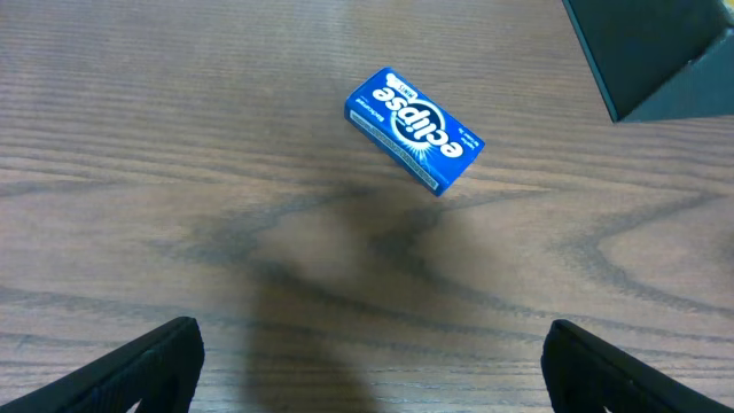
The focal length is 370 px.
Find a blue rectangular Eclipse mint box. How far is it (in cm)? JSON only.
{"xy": [406, 124], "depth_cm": 21.0}
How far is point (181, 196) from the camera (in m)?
0.209
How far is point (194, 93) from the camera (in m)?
0.234
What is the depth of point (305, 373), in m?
0.181
